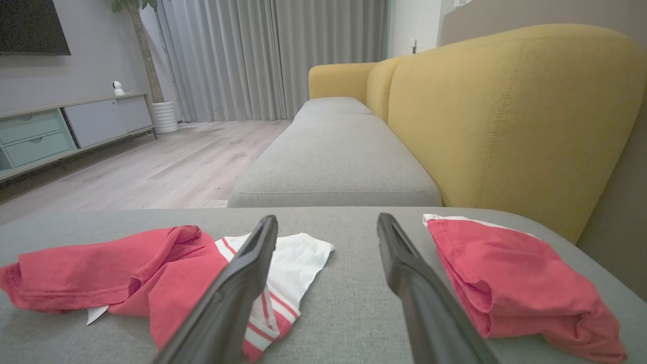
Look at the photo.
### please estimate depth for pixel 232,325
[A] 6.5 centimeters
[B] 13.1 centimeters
A

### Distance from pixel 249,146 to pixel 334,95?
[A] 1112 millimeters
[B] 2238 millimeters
A

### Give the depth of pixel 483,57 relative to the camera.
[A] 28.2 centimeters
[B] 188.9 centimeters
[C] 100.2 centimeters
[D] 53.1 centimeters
D

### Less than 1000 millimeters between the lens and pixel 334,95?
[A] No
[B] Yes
A

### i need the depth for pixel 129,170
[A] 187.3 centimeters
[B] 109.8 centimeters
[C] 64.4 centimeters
A

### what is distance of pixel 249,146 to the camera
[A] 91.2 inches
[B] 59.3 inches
A

